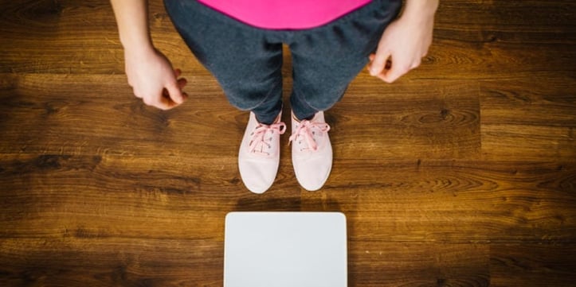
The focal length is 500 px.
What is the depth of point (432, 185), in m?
1.157
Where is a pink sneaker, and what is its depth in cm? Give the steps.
Position in the image: (260, 153)
Opposite edges: (254, 192), (280, 113)
Size in pixels = sqrt((280 - 254)^2 + (192 - 113)^2) = 83 px
Real size ≈ 19.0 cm
Depth = focal length * real size / size in pixels = 500 * 19.0 / 83 = 114.5 cm
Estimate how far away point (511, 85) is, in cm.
121.4
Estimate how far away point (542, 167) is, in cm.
117.6
